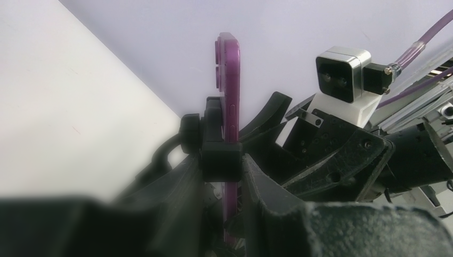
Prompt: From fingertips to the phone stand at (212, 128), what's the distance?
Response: 2.0 centimetres

